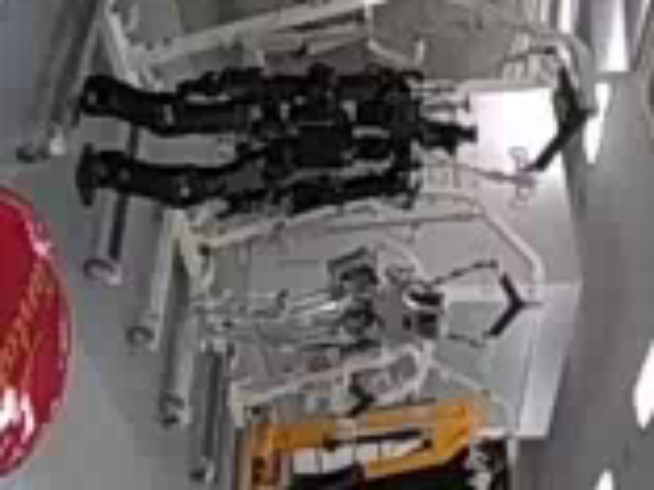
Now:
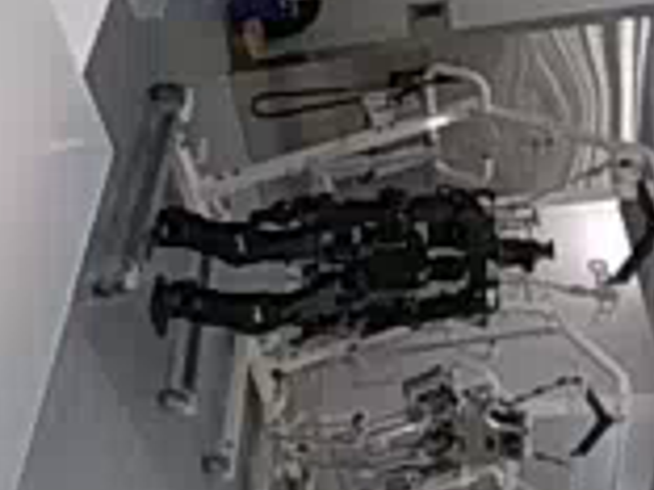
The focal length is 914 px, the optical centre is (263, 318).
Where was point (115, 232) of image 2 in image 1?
[39, 98]
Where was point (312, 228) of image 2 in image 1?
[240, 102]
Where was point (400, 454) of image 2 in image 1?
[321, 331]
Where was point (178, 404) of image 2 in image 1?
[103, 273]
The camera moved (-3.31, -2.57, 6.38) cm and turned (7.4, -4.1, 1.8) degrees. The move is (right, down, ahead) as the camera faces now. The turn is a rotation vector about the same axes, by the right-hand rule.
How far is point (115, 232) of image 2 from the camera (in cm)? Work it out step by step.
Match in image 1: (39, 98)
Lens distortion: small
Corrected for the turn = (39, 98) rotated by (-7.4, 4.1, -1.8) degrees = (107, 228)
Disparity in x = 107 − 115 = -8 px, too small to triangulate
Depth by eye ≈ 299.1 cm
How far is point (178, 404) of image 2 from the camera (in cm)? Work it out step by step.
Match in image 1: (103, 273)
Lens distortion: small
Corrected for the turn = (103, 273) rotated by (-7.4, 4.1, -1.8) degrees = (170, 395)
Disparity in y = 395 − 404 = -9 px, too small to triangulate
Depth by eye ≈ 331.9 cm
